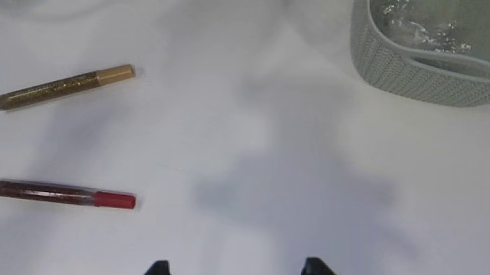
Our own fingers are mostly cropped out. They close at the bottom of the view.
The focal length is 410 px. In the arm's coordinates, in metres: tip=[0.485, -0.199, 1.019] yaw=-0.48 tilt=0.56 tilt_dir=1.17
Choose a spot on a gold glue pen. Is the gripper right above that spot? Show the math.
Gold glue pen: at (80, 83)
Spot straight below the gripper: (242, 249)
Error right in the image ≈ -0.148 m
Error up in the image ≈ 0.155 m
Image right, in the arm's axes = (cos(yaw), sin(yaw)) = (cos(-0.48), sin(-0.48)) = (0.887, -0.462)
Image up, in the arm's axes = (-sin(yaw), cos(yaw)) = (0.462, 0.887)
Move = error right · image right + error up · image up = -0.148 · (0.887, -0.462) + 0.155 · (0.462, 0.887) = (-0.060, 0.206) m
Goal = tip + move = (0.485, -0.199) + (-0.060, 0.206) = (0.425, 0.007) m
Distance to move = √((-0.060)² + 0.206²) = 0.215 m
Lined up (within 0.02 m)? 0.215 ≥ 0.02, so no
